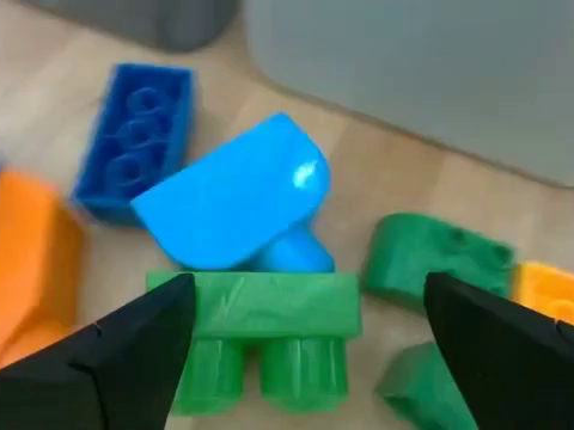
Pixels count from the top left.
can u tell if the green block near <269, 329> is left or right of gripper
left

